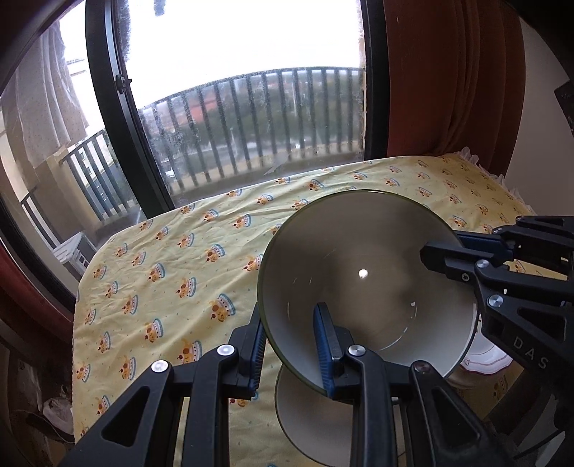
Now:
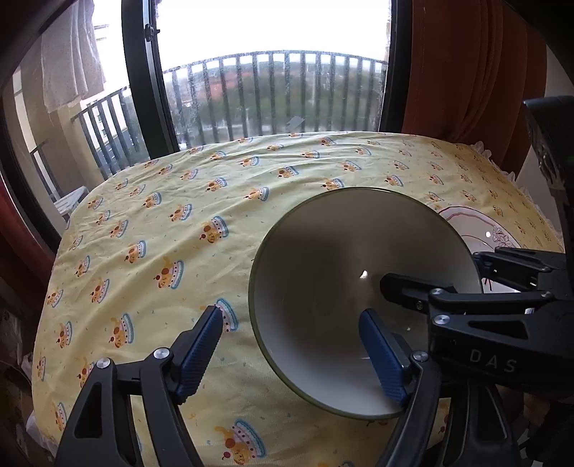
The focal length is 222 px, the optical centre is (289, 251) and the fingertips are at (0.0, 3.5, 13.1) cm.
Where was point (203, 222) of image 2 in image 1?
[211, 301]
